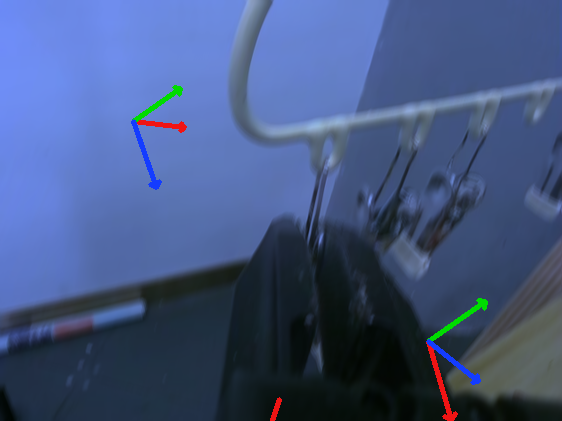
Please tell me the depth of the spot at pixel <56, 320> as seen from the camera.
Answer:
I'd say 895 mm.
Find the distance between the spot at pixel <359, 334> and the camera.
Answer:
Roughly 64 mm from the viewpoint.
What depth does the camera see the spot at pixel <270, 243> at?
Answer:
It's roughly 81 mm from the lens.
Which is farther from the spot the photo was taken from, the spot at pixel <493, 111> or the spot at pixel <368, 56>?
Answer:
The farther one is the spot at pixel <368, 56>.
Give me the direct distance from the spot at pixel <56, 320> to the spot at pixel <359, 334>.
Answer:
Straight line: 1053 mm.
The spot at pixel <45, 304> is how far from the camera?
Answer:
The camera is 859 mm from the spot at pixel <45, 304>.
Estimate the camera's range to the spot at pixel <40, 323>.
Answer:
Close to 877 mm.
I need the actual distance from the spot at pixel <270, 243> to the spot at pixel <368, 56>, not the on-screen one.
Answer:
Approximately 934 mm.
